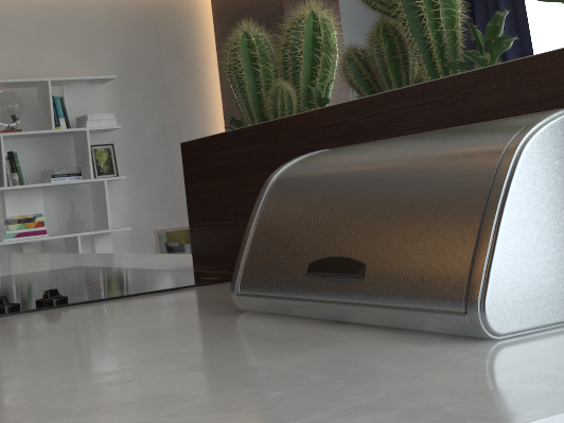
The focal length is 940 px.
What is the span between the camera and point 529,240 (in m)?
0.63

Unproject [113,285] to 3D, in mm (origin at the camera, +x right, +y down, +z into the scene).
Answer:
(-235, 104, 1314)

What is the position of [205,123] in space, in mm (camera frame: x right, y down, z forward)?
(-594, -679, 7194)

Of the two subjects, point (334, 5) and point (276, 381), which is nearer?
point (276, 381)

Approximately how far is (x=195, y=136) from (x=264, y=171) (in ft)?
19.5

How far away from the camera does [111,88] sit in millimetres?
6810

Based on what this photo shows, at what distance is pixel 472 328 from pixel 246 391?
6.5 inches

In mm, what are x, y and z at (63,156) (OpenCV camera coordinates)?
(-1566, -390, 6607)

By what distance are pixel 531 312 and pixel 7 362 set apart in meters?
0.39

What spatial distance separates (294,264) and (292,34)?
634 millimetres

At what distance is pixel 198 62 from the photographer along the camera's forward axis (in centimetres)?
718

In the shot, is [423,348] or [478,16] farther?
[478,16]

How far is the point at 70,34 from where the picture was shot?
666 centimetres

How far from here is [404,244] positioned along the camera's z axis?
0.69 meters

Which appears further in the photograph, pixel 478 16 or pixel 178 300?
pixel 478 16

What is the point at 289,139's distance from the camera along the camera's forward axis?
1.20 m

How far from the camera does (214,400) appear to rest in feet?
1.70

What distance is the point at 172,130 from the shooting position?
705 centimetres

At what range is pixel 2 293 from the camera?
54.6 inches

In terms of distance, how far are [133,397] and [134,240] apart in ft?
21.0

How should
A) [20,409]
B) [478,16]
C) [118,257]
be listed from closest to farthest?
1. [20,409]
2. [118,257]
3. [478,16]

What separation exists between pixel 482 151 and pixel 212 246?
81cm

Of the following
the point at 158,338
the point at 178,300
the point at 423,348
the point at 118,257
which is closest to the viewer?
the point at 423,348
